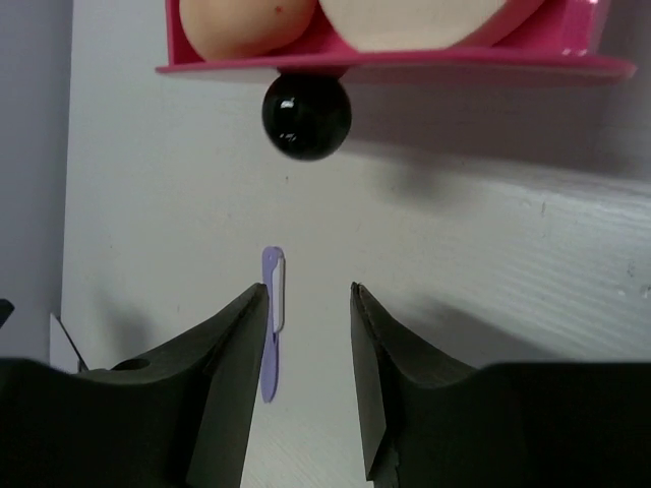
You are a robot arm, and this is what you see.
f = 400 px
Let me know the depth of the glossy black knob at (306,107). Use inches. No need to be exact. Around 5 inches.
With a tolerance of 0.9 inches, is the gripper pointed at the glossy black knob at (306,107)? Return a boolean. False
